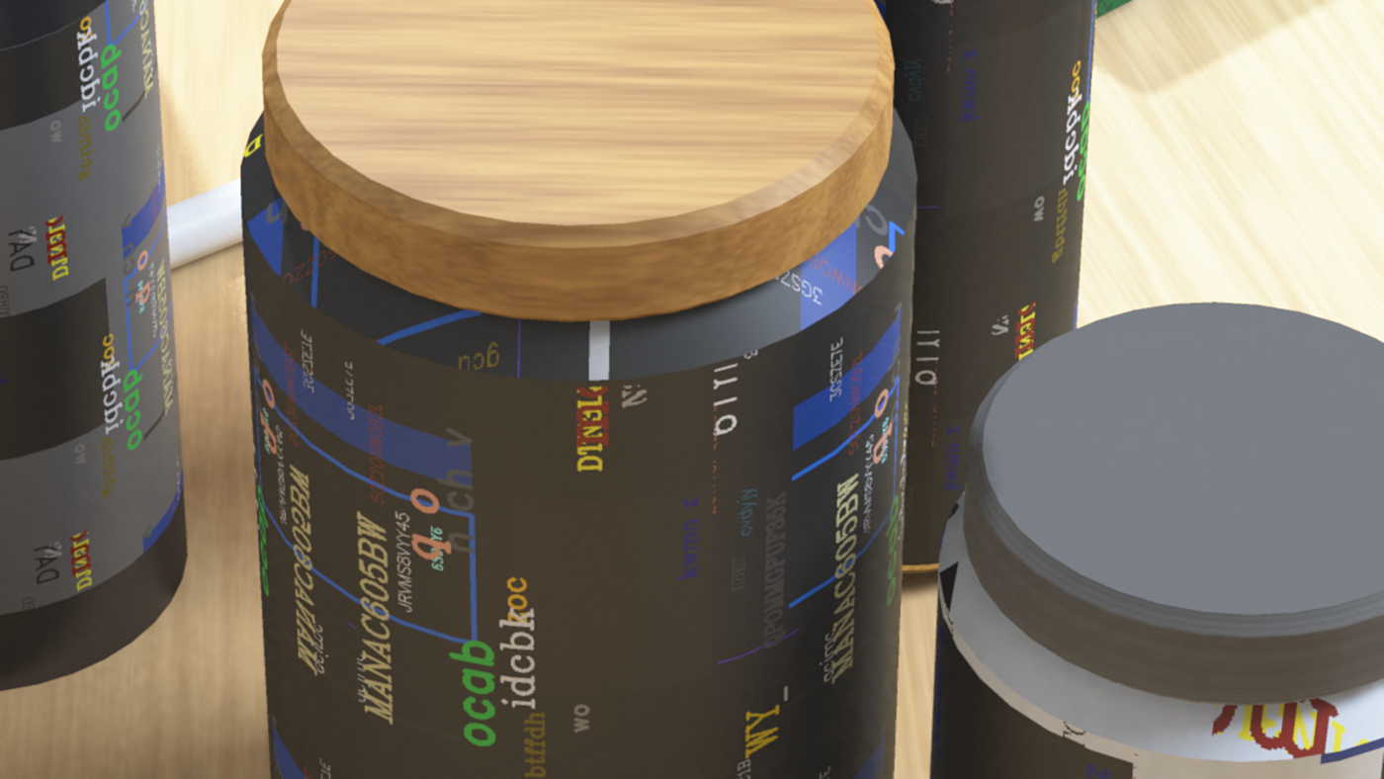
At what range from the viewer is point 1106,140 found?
973 mm

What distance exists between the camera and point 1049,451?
2.414ft

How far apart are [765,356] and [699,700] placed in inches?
2.15

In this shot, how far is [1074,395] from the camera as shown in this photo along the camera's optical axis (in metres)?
0.745

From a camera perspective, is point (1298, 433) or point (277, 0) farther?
point (277, 0)

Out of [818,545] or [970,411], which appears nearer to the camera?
[818,545]

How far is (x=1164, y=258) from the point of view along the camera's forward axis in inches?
37.27

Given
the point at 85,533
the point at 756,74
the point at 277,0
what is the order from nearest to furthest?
the point at 756,74, the point at 85,533, the point at 277,0

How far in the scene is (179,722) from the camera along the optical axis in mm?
857

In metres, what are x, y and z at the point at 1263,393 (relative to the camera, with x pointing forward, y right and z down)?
(0.746, 0.074, 0.001)

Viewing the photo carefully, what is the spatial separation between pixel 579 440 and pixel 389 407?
2.5 cm

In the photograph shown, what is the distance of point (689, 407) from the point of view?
2.358 feet

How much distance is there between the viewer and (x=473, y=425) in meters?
0.720

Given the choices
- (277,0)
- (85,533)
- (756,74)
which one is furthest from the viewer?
(277,0)

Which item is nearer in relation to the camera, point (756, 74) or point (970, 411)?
point (756, 74)

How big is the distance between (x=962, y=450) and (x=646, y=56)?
14.8 cm

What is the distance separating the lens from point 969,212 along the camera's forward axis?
2.743 ft

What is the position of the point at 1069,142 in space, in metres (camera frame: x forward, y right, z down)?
(0.843, 0.055, -0.036)

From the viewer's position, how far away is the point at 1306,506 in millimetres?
727

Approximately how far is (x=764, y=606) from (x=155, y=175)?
13.8cm

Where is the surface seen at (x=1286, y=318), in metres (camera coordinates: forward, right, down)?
(0.758, 0.079, -0.009)

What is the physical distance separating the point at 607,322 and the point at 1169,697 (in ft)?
0.279

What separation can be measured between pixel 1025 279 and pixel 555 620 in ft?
0.455
